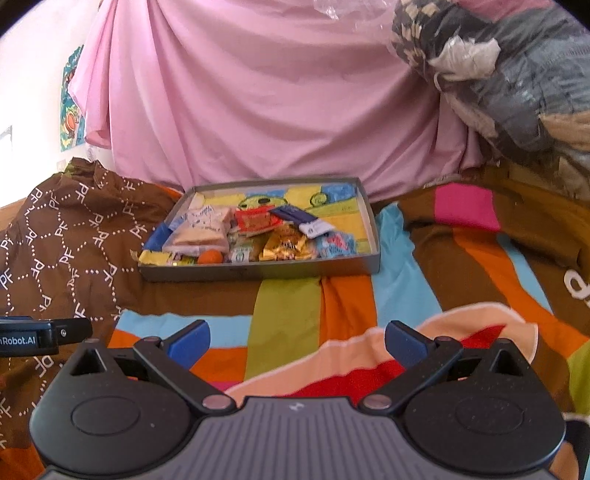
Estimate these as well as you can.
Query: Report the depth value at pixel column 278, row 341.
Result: It's 11.3 inches away.
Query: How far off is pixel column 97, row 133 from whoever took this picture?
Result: Looks like 22.0 inches.
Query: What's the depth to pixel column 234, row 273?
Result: The depth is 13.9 inches.
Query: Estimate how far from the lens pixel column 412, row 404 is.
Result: It's 2.1 inches away.
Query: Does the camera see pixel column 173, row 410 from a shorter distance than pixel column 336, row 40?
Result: Yes.
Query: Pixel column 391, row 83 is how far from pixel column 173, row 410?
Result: My estimate is 23.7 inches.
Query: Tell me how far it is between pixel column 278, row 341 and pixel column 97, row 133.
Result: Roughly 29.3 inches in a straight line.
